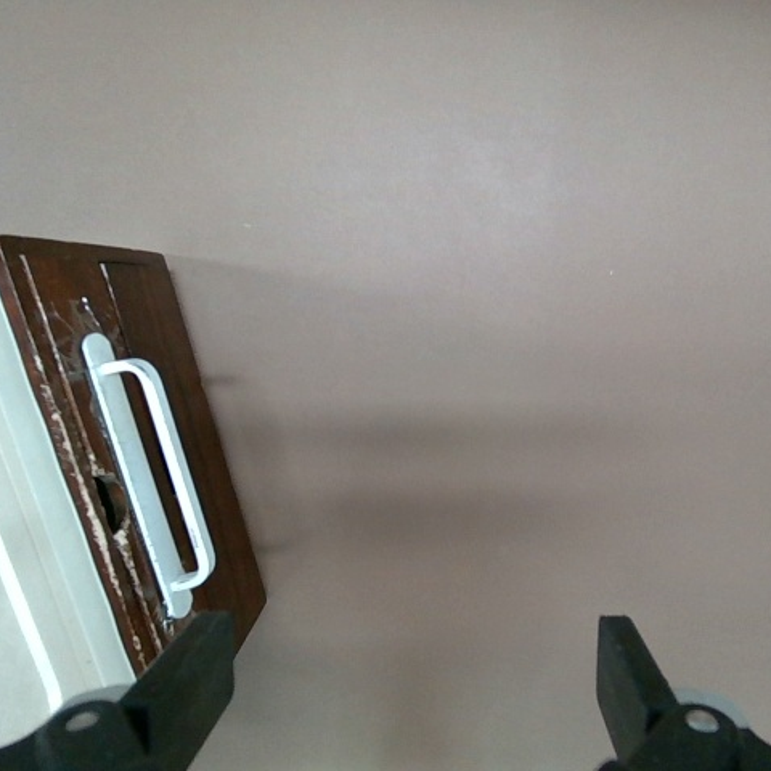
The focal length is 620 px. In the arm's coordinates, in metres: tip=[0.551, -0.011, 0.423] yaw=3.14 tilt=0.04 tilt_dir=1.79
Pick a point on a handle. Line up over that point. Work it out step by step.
Handle: pixel (134, 456)
Spot straight below the gripper: (435, 354)
Gap right in the picture ≈ -0.209 m
Gap up in the picture ≈ -0.045 m
Picture right, in the arm's axes = (cos(yaw), sin(yaw)) = (cos(3.14), sin(3.14)) = (-1.000, 0.002)
Picture up, in the arm's axes = (-sin(yaw), cos(yaw)) = (-0.002, -1.000)
Move = gap right × picture right + gap up × picture up = -0.209 × (-1.000, 0.002) + (-0.045) × (-0.002, -1.000) = (0.209, 0.045) m
Goal = tip + move = (0.551, -0.011) + (0.209, 0.045) = (0.760, 0.034) m
Distance to move = √(0.209² + 0.045²) = 0.214 m
Lined up before the move (within 0.02 m)? 0.214 ≥ 0.02, so no
